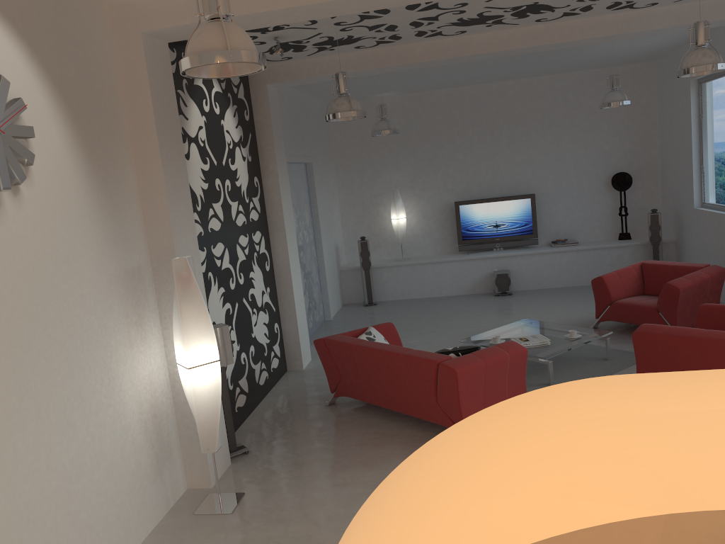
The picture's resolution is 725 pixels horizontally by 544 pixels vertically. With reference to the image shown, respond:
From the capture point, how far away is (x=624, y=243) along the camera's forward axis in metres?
10.2

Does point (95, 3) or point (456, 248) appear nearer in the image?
point (95, 3)

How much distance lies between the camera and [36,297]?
3289 mm

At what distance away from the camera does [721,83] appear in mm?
8103

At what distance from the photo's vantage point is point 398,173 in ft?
36.6

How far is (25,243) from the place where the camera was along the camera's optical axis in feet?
10.6

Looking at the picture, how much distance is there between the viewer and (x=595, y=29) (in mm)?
6351

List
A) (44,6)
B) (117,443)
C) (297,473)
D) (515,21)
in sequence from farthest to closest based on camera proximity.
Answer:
(515,21)
(297,473)
(117,443)
(44,6)

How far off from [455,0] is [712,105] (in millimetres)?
5184

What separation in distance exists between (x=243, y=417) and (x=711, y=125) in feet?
23.8

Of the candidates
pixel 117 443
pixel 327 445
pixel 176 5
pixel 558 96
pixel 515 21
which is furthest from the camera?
pixel 558 96

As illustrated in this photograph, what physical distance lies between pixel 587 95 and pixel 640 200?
1.98m

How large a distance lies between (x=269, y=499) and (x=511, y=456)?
12.3ft

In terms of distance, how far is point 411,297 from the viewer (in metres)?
10.9

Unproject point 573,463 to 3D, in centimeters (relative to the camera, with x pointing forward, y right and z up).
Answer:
(94, 32, -29)

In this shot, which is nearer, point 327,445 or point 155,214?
point 155,214

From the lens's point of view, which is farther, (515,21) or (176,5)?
(515,21)

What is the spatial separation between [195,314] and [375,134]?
16.4ft

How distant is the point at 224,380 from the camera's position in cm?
515

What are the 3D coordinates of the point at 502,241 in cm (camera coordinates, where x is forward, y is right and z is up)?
(1085, 242, 52)

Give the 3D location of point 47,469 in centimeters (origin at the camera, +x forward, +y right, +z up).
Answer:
(326, -164, -102)

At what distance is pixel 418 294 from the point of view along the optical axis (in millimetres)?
10849

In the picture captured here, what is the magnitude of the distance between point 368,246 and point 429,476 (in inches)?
370
